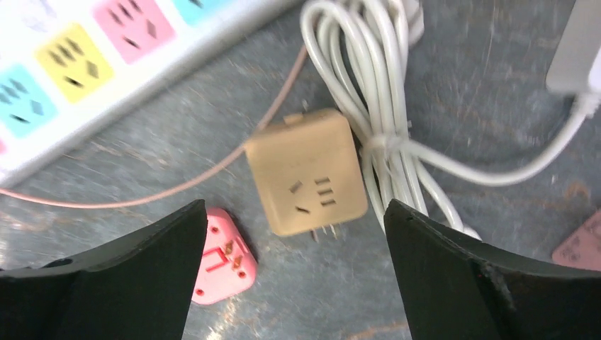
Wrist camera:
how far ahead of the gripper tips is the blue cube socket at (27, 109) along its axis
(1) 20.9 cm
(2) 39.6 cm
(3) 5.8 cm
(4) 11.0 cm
3
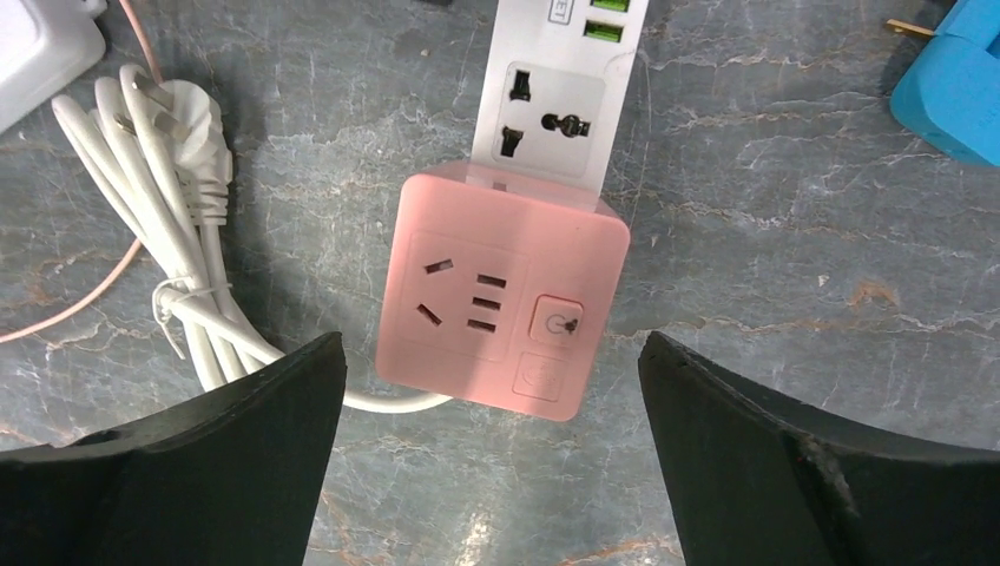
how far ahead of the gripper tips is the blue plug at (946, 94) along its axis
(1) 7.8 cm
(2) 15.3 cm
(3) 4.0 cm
1
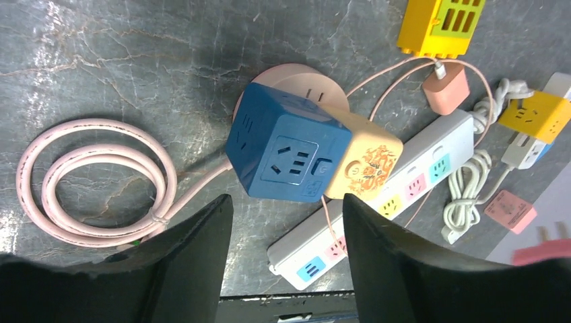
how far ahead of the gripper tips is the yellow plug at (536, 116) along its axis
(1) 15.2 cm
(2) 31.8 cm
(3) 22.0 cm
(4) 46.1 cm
3
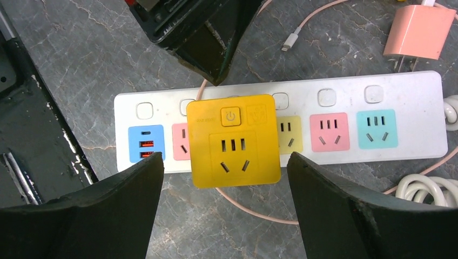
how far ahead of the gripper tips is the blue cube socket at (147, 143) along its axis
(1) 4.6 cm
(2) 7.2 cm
1
